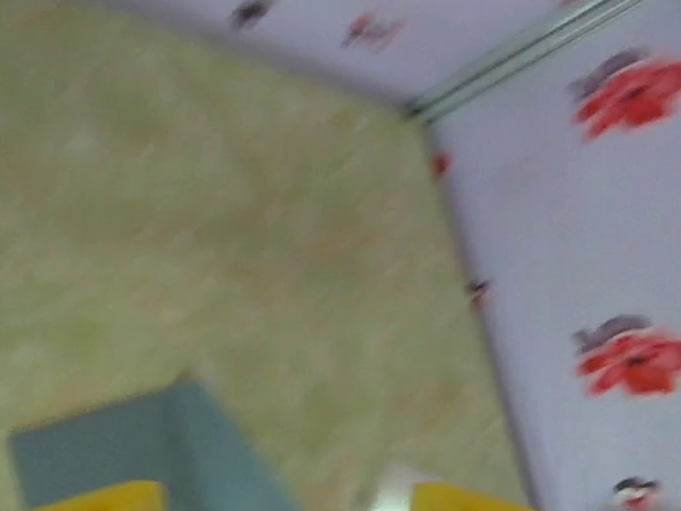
Given the spot at (649,400) and the envelope near (225,500), the farther one from the lens is the spot at (649,400).
Of the spot at (542,143) and the spot at (138,96), the one with the larger depth is the spot at (542,143).
From the lens, the spot at (166,296) is about 40.3 centimetres away.
The camera depth at the spot at (602,59) is 69.2 centimetres.
The camera is separated from the spot at (253,152) by 52.1 centimetres.
In the real scene, the envelope near (225,500) and the spot at (253,152) are separated by 28.4 centimetres, point to point.
Along the camera's viewing axis, the spot at (228,497) is 38.4 centimetres out.
